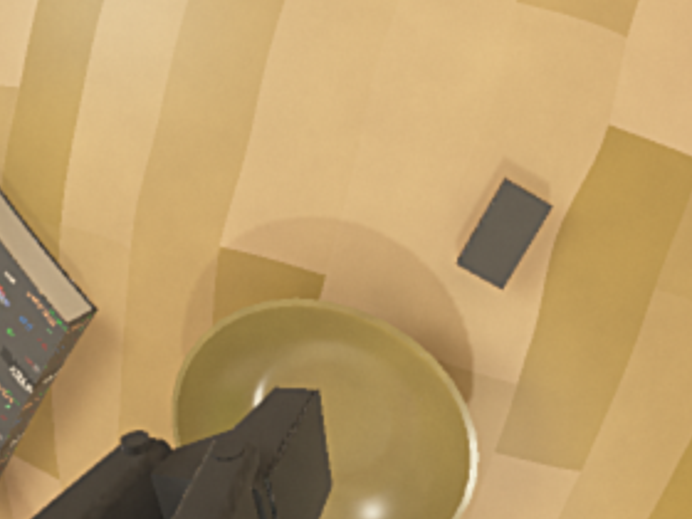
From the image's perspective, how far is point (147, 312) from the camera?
0.980 feet

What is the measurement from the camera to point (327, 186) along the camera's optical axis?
10.36 inches

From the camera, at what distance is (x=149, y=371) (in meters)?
0.31

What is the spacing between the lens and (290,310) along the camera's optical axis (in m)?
0.25

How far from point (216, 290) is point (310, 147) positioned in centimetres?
8.4

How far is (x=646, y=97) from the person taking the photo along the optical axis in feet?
0.73

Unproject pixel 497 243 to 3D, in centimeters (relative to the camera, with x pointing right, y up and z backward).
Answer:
(6.4, 0.7, -24.0)

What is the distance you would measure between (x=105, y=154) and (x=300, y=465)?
24.7cm

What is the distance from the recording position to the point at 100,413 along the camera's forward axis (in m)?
0.32

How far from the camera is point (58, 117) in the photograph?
28.7 centimetres

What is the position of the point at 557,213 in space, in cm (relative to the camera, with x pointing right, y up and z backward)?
(9.2, 2.1, -24.3)

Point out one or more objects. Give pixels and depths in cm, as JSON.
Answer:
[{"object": "bowl", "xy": [369, 421], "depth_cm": 28.0}, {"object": "block", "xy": [502, 233], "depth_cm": 23.9}]

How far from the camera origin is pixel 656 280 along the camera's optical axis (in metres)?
0.24
